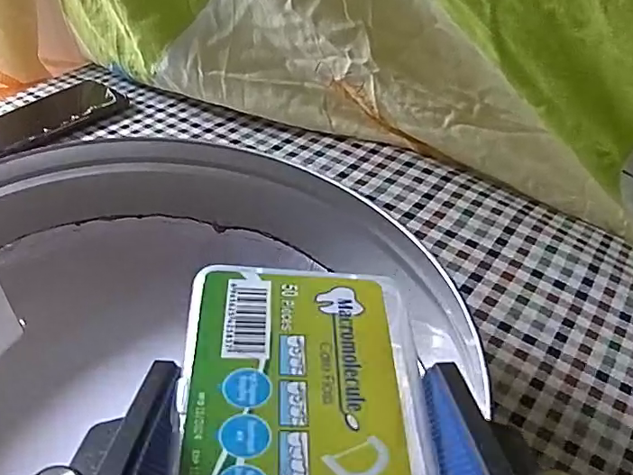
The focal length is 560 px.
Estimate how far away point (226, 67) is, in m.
0.400
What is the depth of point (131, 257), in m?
0.265
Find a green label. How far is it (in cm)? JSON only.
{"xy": [292, 451], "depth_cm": 9.4}
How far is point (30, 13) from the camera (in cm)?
51.7
